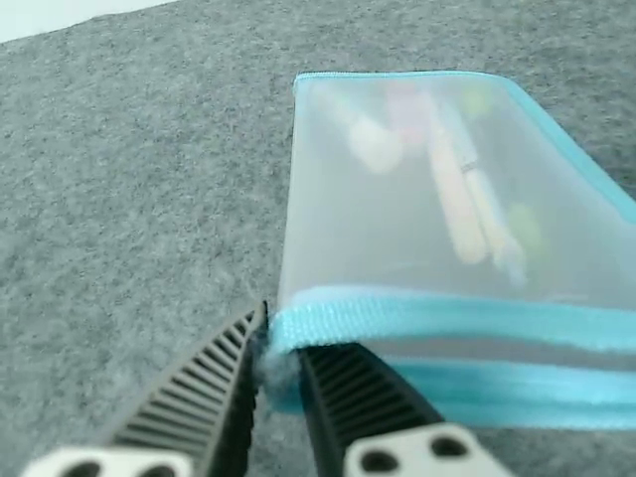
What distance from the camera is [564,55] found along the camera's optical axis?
0.300 metres

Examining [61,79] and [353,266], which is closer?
[353,266]

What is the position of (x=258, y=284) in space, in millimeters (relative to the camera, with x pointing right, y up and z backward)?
(-28, -21, -220)

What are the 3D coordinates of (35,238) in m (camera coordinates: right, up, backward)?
(-0.159, 0.001, -0.255)

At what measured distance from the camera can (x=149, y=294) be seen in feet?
0.743

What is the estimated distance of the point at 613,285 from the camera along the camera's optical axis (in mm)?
173

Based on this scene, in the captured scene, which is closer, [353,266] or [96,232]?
[353,266]

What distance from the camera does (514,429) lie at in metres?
0.154

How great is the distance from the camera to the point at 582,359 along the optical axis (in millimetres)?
158

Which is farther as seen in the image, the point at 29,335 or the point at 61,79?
the point at 61,79

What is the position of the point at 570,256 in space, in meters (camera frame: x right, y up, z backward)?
(0.104, -0.006, -0.183)

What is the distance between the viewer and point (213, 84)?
322 millimetres

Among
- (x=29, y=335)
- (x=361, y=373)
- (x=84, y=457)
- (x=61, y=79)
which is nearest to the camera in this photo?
(x=84, y=457)

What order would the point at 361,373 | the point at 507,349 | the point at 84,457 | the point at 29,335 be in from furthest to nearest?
the point at 29,335 → the point at 507,349 → the point at 361,373 → the point at 84,457

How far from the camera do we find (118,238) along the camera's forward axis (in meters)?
0.248

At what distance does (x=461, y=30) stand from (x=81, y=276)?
0.303 metres

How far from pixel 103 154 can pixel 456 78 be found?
0.222m

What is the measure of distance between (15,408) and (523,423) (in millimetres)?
210

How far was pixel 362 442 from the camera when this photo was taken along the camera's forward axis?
73 mm

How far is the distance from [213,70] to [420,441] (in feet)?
1.053

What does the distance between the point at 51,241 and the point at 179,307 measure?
0.306 ft

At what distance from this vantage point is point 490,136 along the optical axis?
22.4 cm

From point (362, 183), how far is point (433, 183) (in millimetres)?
33
